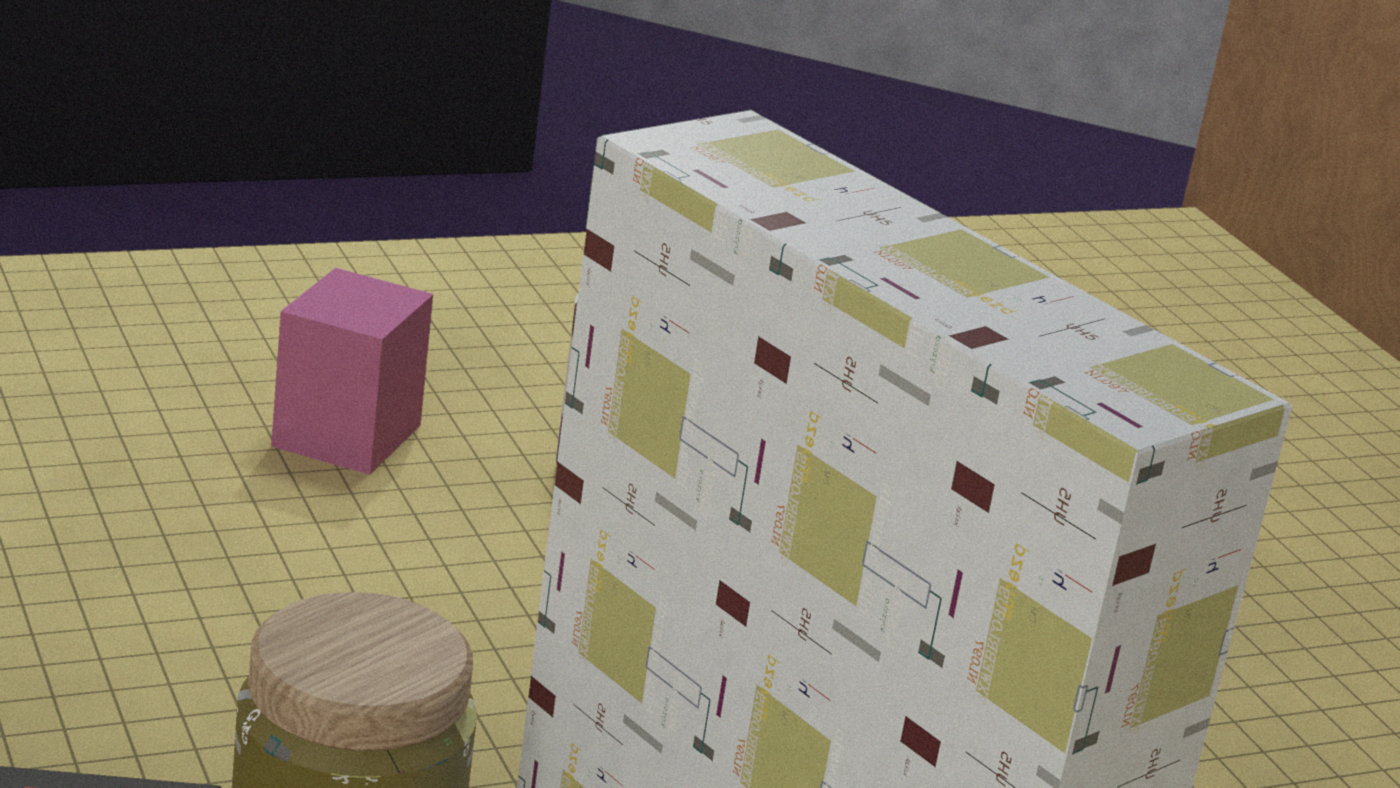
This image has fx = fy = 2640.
<question>Quick one: the jar at column 356, row 698 nearer the lens than the block at column 351, row 370? Yes or no?</question>
<answer>yes</answer>
<question>Compute the depth difference, the spot at pixel column 140, row 113 minus the spot at pixel column 705, row 182. Round it. Reply in plain English.</question>
<answer>281 centimetres, approximately.</answer>
<question>How far is the spot at pixel column 1070, row 350 from where the picture was taken? Round it. Reply in plain English.</question>
<answer>Looks like 61 centimetres.</answer>
<question>What's the distance from my viewpoint to the spot at pixel column 384, row 325? Round it. Reply in plain English.</question>
<answer>The spot at pixel column 384, row 325 sits about 107 centimetres away.</answer>
<question>Give the depth of the spot at pixel column 1126, row 739 relative to the camera. Round it. Reply in plain English.</question>
<answer>Estimated at 61 centimetres.</answer>
<question>Is the camera more than 200 centimetres away from the spot at pixel column 399, row 419? Yes or no?</question>
<answer>no</answer>
<question>How far is the spot at pixel column 8, row 97 from me, looking through this camera? Round it. Reply in plain English.</question>
<answer>340 centimetres, roughly.</answer>
<question>So how far is the spot at pixel column 705, row 182 from the jar at column 356, row 698? Round it. Reply in plain English.</question>
<answer>Close to 17 centimetres.</answer>
